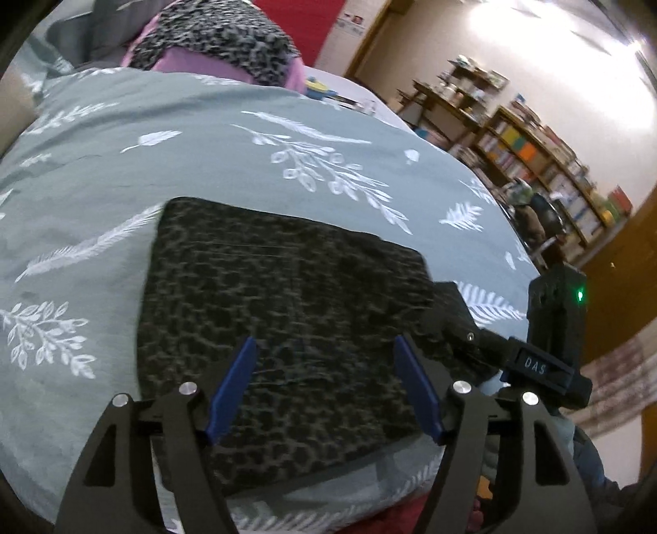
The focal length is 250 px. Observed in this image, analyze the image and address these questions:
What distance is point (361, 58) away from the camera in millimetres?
4165

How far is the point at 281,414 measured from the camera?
0.453ft

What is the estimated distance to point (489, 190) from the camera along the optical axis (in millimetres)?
1984

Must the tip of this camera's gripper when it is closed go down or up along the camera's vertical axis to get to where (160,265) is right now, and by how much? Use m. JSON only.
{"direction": "up", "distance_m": 0.040}

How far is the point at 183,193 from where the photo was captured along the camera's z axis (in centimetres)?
25.7

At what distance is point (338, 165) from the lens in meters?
0.451

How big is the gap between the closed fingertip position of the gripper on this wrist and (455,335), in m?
0.095

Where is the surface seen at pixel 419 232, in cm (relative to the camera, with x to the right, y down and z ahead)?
(16.9, -7.0, 42.9)

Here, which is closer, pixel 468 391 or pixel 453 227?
pixel 468 391

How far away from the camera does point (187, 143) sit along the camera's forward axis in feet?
1.026

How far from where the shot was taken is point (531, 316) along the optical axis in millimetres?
193

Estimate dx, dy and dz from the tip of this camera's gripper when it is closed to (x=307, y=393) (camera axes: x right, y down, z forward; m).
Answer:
(-0.011, 0.045, 0.022)

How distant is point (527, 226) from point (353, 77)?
525.6 cm

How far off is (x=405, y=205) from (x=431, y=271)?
158mm

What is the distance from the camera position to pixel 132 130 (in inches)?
10.72

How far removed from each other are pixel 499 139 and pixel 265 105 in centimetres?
255.5

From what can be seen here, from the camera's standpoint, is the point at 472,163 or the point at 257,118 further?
the point at 472,163

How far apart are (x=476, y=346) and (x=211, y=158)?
0.383m

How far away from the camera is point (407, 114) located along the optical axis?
9.448 feet

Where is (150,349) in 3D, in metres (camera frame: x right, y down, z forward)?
(-0.116, 0.052, 0.134)

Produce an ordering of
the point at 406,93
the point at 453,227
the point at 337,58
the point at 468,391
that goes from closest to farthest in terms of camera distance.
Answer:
the point at 468,391, the point at 453,227, the point at 337,58, the point at 406,93

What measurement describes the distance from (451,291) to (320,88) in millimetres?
1267

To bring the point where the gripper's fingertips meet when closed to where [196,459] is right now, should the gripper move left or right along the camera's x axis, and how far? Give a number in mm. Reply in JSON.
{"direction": "left", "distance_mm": 31}

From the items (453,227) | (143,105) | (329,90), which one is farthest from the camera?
(329,90)

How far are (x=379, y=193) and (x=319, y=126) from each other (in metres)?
0.227

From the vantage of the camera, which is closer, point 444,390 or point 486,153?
point 444,390

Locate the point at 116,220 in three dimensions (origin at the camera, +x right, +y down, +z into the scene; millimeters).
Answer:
(-220, -54, 195)
